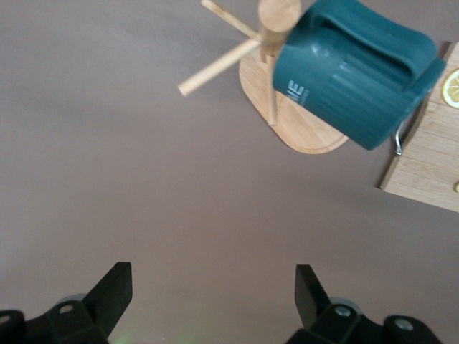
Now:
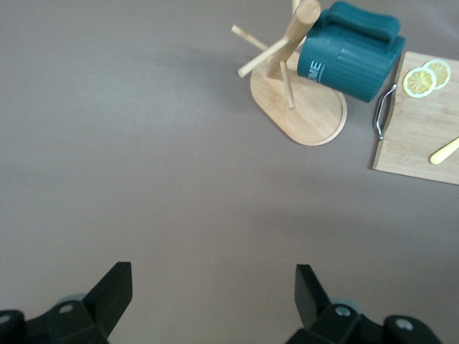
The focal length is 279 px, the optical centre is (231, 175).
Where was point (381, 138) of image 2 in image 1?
[398, 154]
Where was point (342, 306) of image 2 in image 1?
on the gripper
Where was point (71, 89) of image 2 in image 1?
[24, 54]
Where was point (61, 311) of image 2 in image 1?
on the gripper
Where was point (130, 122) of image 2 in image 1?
[94, 102]
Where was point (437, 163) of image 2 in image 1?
out of view
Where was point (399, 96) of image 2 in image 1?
[433, 103]
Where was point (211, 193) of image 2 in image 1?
[185, 193]
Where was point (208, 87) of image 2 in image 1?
[187, 67]
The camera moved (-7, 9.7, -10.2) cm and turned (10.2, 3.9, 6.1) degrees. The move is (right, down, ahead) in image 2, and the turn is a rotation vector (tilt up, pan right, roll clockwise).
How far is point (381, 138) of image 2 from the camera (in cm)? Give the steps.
Match in image 1: (398, 154)
Lens distortion: small
Corrected for the turn = (398, 154) rotated by (-10.2, -3.9, -6.1) degrees = (372, 188)
Disparity in y = 188 − 138 = 50 px
Pixels from centre = 188 − 175 = 13 px
Depth = (focal length × move down − pixels from centre × move ahead) / disparity = (279 × 9.7 − 13 × (-10.2)) / 50 = (2706.3 − (-132.6)) / 50 = 2838.9 / 50 = 56.8 cm
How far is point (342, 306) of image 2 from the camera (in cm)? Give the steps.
Match in image 1: it moves with the camera, so can't triangulate
Estimated depth ≈ 10.8 cm
